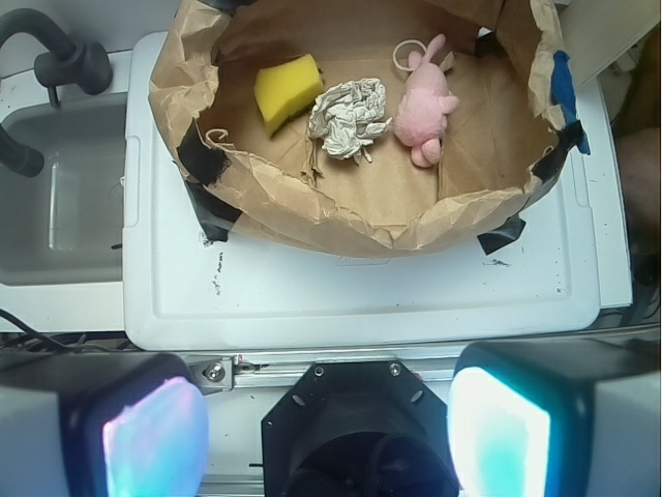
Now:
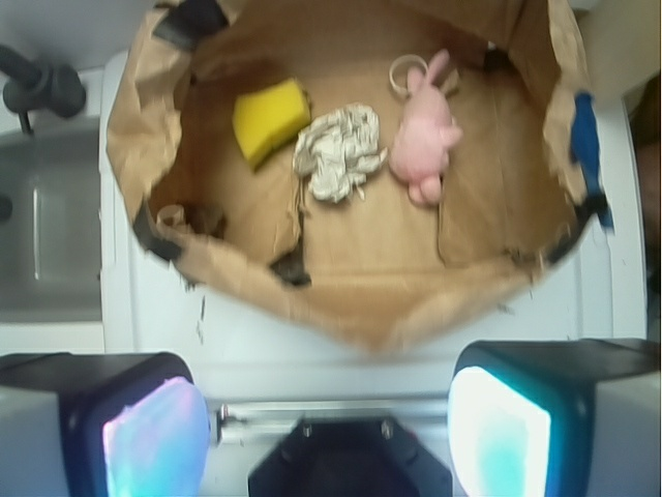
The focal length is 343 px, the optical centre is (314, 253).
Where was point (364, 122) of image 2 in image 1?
[373, 92]
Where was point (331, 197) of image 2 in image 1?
[343, 154]
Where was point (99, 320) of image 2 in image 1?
[118, 277]
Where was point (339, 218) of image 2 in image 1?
[348, 178]
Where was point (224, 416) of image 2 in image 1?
[239, 362]
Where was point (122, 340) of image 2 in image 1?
[142, 291]
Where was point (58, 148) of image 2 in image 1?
[83, 121]
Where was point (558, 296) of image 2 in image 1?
[547, 252]
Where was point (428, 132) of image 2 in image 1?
[429, 98]
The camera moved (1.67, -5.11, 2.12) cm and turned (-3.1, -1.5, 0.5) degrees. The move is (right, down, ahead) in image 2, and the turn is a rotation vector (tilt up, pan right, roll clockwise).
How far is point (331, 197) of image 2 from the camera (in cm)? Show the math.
Same point in image 1: (343, 154)
Lens distortion: small
With the camera's turn undone = (343, 154) rotated by (3.1, 1.5, -0.5) degrees = (352, 133)
Disparity in y = 133 − 197 = -64 px
Pixels from centre = 133 − 253 = -120 px
Depth = (focal length × move down − pixels from centre × move ahead) / disparity = (343 × (-5.11) − (-120) × 2.12) / (-64) = (-1752.73 − (-254.4)) / (-64) = -1498.33 / (-64) = 23.4 cm
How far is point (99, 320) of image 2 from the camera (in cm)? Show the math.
Same point in image 1: (118, 277)
Lens distortion: too large to triangulate
Estimated depth ≈ 29.2 cm
